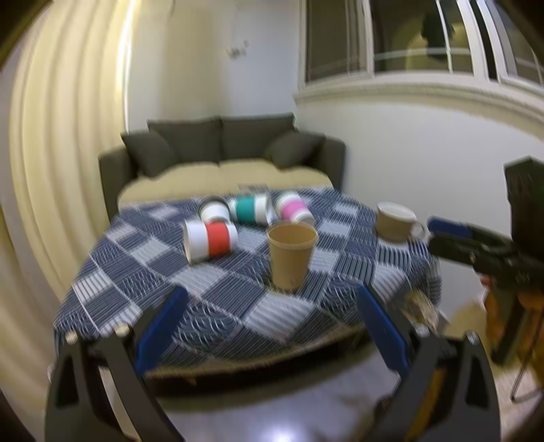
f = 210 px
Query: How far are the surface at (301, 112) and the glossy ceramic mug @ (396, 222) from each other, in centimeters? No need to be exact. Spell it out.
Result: one hundred forty-two centimetres
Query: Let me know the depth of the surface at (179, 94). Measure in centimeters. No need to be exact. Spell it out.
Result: one hundred twenty-four centimetres
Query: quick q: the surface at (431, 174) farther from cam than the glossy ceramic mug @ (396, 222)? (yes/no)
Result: yes
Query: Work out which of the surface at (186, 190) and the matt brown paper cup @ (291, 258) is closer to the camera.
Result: the matt brown paper cup @ (291, 258)
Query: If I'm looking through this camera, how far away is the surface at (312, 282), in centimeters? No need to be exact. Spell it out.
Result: thirty-two centimetres
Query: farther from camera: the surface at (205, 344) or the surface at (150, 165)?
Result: the surface at (150, 165)
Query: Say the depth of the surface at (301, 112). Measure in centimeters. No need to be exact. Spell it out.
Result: one hundred forty-nine centimetres
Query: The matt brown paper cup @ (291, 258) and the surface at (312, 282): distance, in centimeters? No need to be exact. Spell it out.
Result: eight centimetres
